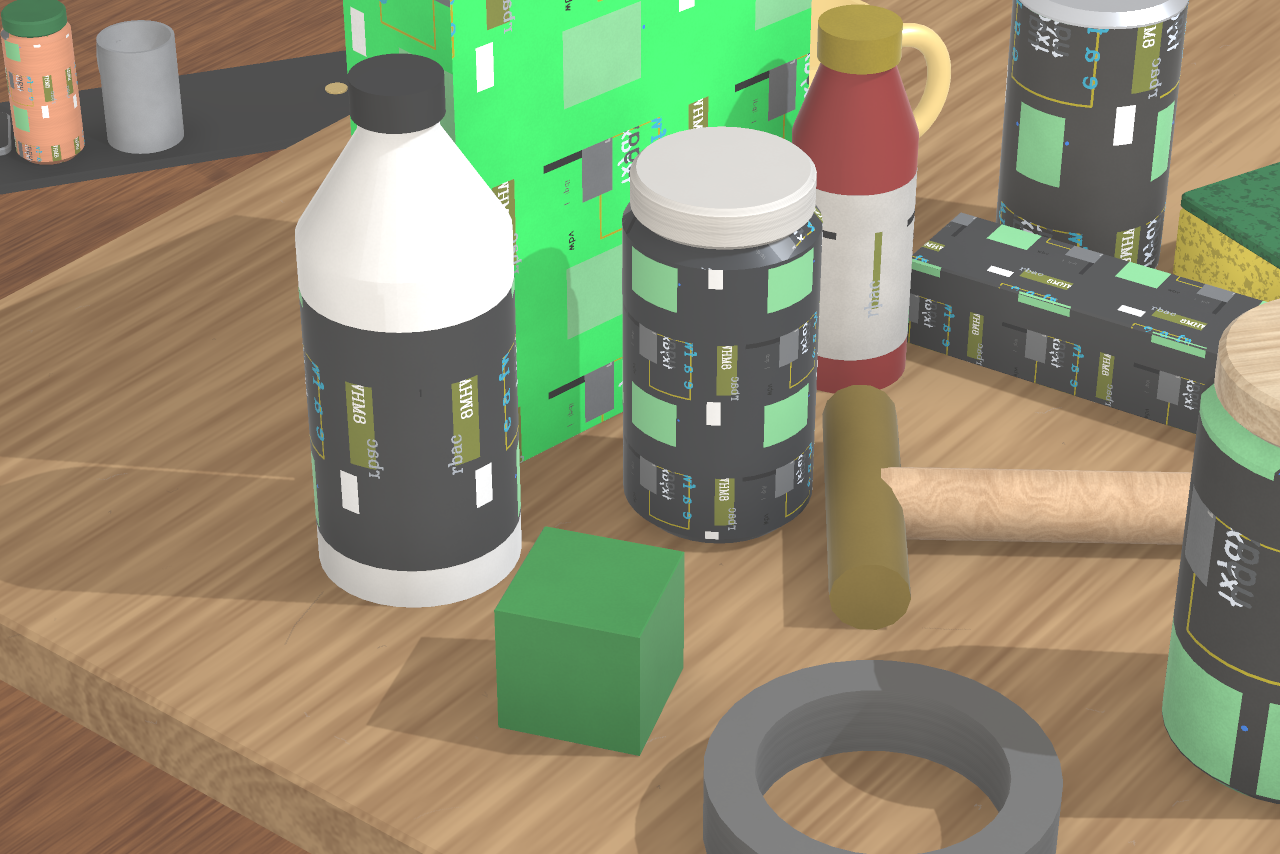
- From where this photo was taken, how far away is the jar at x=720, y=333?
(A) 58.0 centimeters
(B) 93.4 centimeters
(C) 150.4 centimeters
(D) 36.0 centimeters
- B
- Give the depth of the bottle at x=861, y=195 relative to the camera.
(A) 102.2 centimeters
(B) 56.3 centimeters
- A
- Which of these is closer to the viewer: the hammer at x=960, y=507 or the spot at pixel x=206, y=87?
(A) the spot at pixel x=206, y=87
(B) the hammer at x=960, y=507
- B
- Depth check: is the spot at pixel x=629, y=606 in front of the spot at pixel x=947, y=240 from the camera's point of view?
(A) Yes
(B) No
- A
